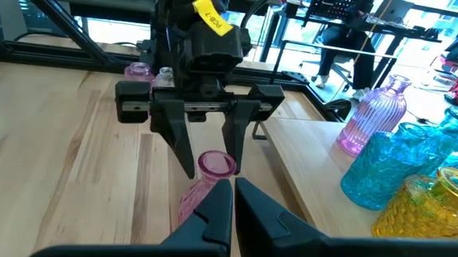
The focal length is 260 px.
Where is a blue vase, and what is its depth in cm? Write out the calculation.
Location: (407, 152)
Opposite edges: (354, 201), (429, 127)
Size in the image = sqrt((429 - 354)**2 + (201 - 127)**2) = 105 px
Physical size ~ 12.8 cm
Distance from the camera = focal length * physical size / size in the image = 260 * 12.8 / 105 = 31.7 cm
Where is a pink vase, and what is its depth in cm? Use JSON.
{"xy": [381, 111], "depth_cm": 37.8}
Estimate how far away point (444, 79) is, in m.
3.834
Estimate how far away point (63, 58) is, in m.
0.571
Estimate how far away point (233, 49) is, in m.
0.238
